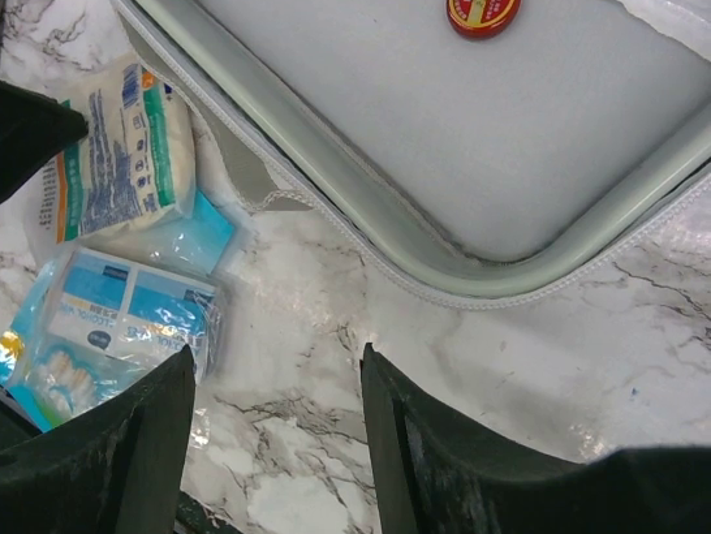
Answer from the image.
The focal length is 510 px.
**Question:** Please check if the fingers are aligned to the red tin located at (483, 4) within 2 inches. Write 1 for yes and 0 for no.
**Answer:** 0

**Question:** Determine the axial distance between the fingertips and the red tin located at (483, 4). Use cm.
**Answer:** approx. 11.6 centimetres

